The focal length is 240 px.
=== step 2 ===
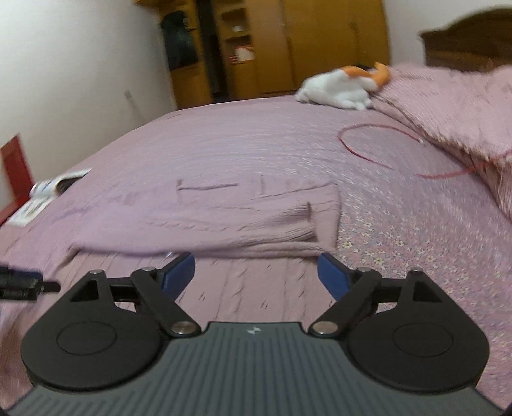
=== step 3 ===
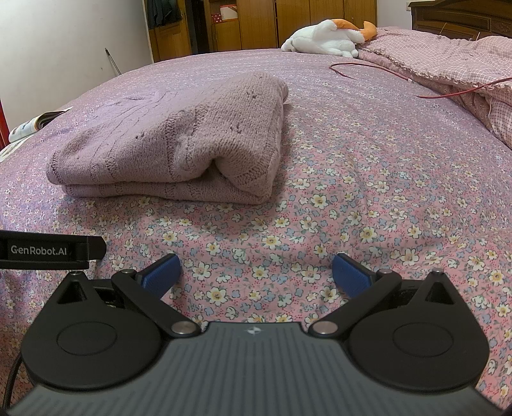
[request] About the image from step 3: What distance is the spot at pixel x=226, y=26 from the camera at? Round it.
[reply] 2.4 meters
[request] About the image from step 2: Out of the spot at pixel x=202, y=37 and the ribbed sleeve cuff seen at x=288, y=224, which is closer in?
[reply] the ribbed sleeve cuff seen at x=288, y=224
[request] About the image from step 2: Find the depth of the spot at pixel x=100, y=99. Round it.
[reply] 2.0 meters
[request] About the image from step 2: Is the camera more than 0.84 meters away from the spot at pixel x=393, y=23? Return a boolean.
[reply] true
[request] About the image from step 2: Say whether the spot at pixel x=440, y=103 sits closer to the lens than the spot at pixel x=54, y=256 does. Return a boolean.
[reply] false
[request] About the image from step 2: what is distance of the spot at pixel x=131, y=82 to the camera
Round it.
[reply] 2.4 meters
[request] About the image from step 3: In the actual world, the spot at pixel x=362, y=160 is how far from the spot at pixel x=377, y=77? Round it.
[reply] 0.5 meters
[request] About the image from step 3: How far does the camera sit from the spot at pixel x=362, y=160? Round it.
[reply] 0.2 meters
